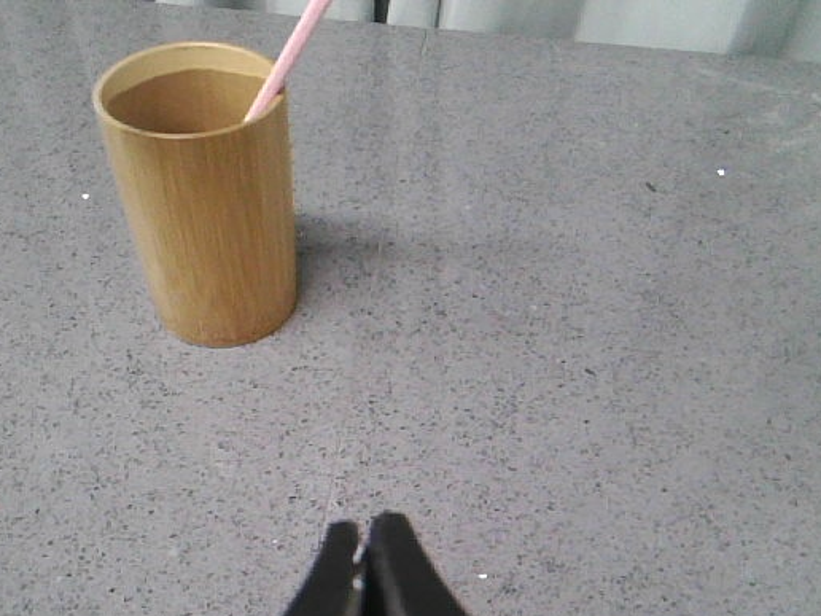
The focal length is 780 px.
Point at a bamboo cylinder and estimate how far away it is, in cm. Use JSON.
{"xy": [202, 175], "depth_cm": 33.1}
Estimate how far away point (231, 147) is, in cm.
32.5
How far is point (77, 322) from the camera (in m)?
0.425
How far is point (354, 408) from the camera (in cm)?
39.2
